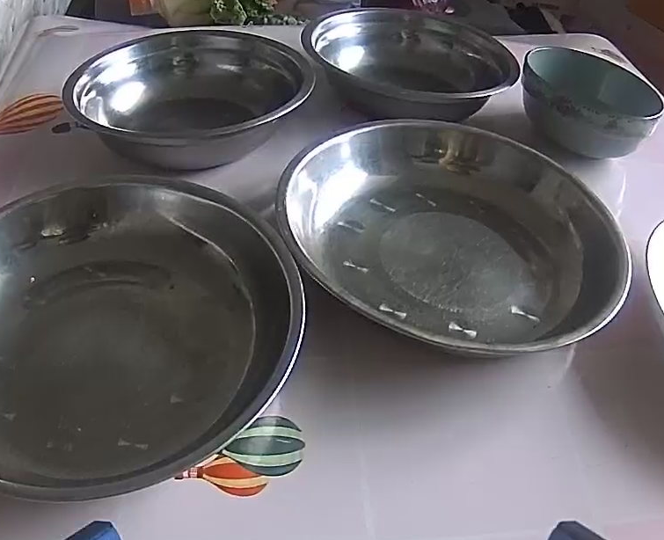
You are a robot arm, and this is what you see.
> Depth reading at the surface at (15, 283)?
31.9 cm.
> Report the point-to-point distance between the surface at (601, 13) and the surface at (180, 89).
99.9 cm.
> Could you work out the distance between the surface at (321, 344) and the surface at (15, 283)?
16.5 cm.
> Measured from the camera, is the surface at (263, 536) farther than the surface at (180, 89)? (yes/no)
No.
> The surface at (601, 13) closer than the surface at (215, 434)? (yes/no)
No.
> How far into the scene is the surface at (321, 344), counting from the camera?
31.9 cm.
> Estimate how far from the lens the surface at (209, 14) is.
65.9 cm.
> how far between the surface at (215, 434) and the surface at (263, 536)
4.6 cm.
